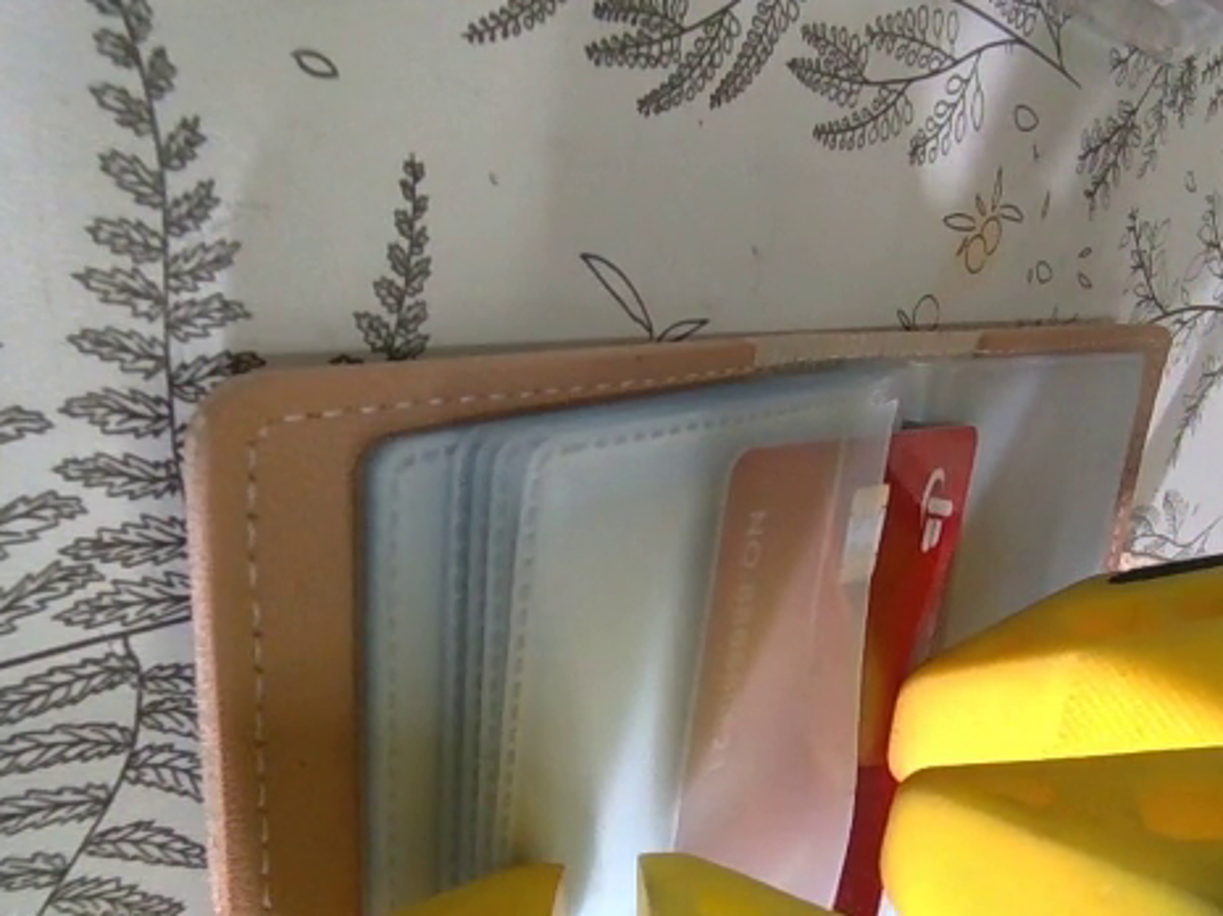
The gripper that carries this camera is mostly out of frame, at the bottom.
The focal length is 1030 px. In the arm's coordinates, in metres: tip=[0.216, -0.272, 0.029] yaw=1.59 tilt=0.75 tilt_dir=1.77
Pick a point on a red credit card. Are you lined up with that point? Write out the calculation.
Red credit card: pixel (932, 459)
Spot straight below the gripper: (576, 890)
Gap right in the picture ~ 0.060 m
Gap up in the picture ~ 0.031 m
Picture right, in the arm's axes = (cos(yaw), sin(yaw)) = (cos(1.59), sin(1.59)) = (-0.019, 1.000)
Picture up, in the arm's axes = (-sin(yaw), cos(yaw)) = (-1.000, -0.019)
Move = gap right * picture right + gap up * picture up = 0.060 * (-0.019, 1.000) + 0.031 * (-1.000, -0.019) = (-0.032, 0.059) m
New position = tip + move = (0.216, -0.272) + (-0.032, 0.059) = (0.184, -0.213) m
Length of the move = sqrt((-0.032)**2 + 0.059**2) = 0.067 m
Lined up (within 0.02 m)? 0.067 >= 0.02, so no
